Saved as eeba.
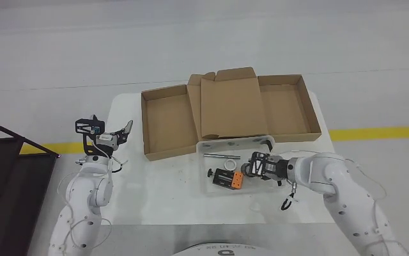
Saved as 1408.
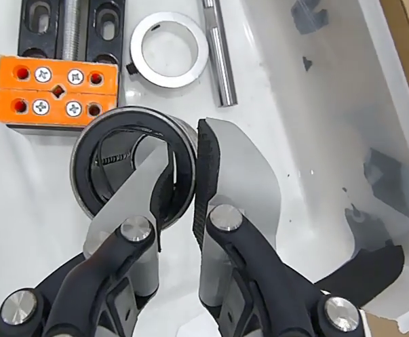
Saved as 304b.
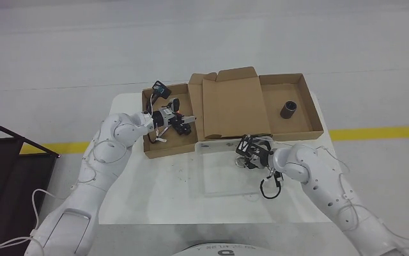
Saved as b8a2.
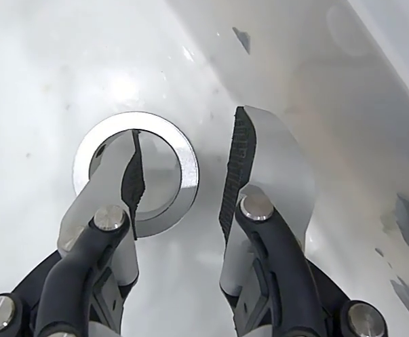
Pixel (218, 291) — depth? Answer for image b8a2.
Depth: 142 mm.
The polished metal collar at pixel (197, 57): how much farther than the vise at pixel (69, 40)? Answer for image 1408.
About 32 mm.
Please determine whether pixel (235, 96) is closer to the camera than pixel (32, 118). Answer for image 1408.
No.
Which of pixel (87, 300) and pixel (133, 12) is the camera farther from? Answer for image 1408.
That would be pixel (133, 12).
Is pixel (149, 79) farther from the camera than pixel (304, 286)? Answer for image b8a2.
Yes.
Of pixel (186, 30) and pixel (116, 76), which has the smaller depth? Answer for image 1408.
Pretty sure it's pixel (116, 76).
